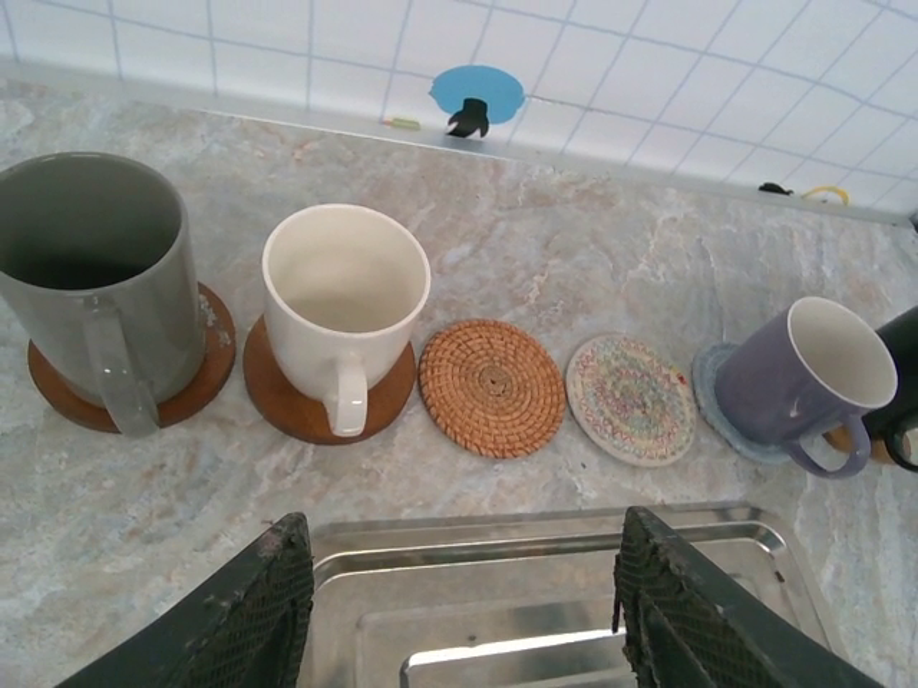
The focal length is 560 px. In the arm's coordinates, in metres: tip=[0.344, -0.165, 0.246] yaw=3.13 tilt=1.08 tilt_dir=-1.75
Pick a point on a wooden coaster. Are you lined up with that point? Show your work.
Wooden coaster: at (274, 396)
Spot straight below the gripper: (325, 652)
Error right in the image ~ -0.049 m
Error up in the image ~ 0.134 m
Image right, in the arm's axes = (cos(yaw), sin(yaw)) = (cos(3.13), sin(3.13)) = (-1.000, 0.012)
Image up, in the arm's axes = (-sin(yaw), cos(yaw)) = (-0.012, -1.000)
Move = error right * image right + error up * image up = -0.049 * (-1.000, 0.012) + 0.134 * (-0.012, -1.000) = (0.047, -0.135) m
Target = tip + move = (0.344, -0.165) + (0.047, -0.135) = (0.391, -0.300) m
Distance to move = sqrt(0.047**2 + (-0.135)**2) = 0.143 m
Lined up (within 0.02 m)? 0.143 >= 0.02, so no
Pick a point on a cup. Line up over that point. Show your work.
Cup: at (346, 294)
Spot straight below the gripper: (325, 652)
Error right in the image ~ -0.017 m, ignoring height (the point only appears right of the landing spot because of the viewpoint)
Error up in the image ~ 0.183 m
Image right, in the arm's axes = (cos(yaw), sin(yaw)) = (cos(3.13), sin(3.13)) = (-1.000, 0.012)
Image up, in the arm's axes = (-sin(yaw), cos(yaw)) = (-0.012, -1.000)
Move = error right * image right + error up * image up = -0.017 * (-1.000, 0.012) + 0.183 * (-0.012, -1.000) = (0.015, -0.183) m
Target = tip + move = (0.344, -0.165) + (0.015, -0.183) = (0.359, -0.348) m
Distance to move = sqrt(0.015**2 + (-0.183)**2) = 0.184 m
Lined up before moving (within 0.02 m)? 0.184 >= 0.02, so no
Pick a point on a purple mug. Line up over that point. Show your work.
Purple mug: at (803, 373)
Spot straight below the gripper: (325, 652)
Error right in the image ~ 0.277 m
Error up in the image ~ 0.158 m
Image right, in the arm's axes = (cos(yaw), sin(yaw)) = (cos(3.13), sin(3.13)) = (-1.000, 0.012)
Image up, in the arm's axes = (-sin(yaw), cos(yaw)) = (-0.012, -1.000)
Move = error right * image right + error up * image up = 0.277 * (-1.000, 0.012) + 0.158 * (-0.012, -1.000) = (-0.279, -0.155) m
Target = tip + move = (0.344, -0.165) + (-0.279, -0.155) = (0.065, -0.320) m
Distance to move = sqrt((-0.279)**2 + (-0.155)**2) = 0.319 m
Lined up before moving (within 0.02 m)? 0.319 >= 0.02, so no
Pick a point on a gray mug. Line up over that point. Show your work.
Gray mug: at (93, 274)
Spot straight below the gripper: (325, 652)
Error right in the image ~ -0.150 m
Error up in the image ~ 0.170 m
Image right, in the arm's axes = (cos(yaw), sin(yaw)) = (cos(3.13), sin(3.13)) = (-1.000, 0.012)
Image up, in the arm's axes = (-sin(yaw), cos(yaw)) = (-0.012, -1.000)
Move = error right * image right + error up * image up = -0.150 * (-1.000, 0.012) + 0.170 * (-0.012, -1.000) = (0.148, -0.172) m
Target = tip + move = (0.344, -0.165) + (0.148, -0.172) = (0.492, -0.337) m
Distance to move = sqrt(0.148**2 + (-0.172)**2) = 0.227 m
Lined up before moving (within 0.02 m)? 0.227 >= 0.02, so no
